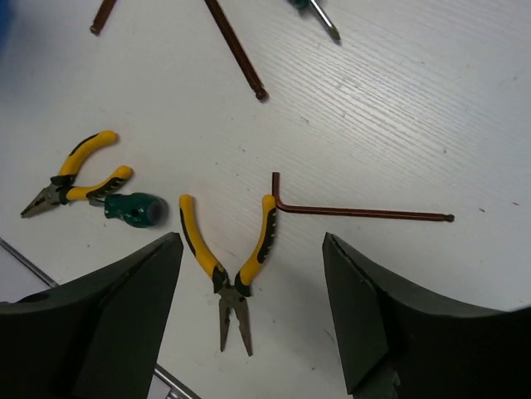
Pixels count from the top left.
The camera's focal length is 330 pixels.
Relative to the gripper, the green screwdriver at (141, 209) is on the left.
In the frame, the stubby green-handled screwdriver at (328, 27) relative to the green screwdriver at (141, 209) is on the right.
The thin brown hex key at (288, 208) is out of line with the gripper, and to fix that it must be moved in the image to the left.
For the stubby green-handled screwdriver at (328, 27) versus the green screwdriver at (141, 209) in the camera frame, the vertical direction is up.
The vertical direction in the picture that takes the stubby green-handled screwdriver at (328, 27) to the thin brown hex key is down.
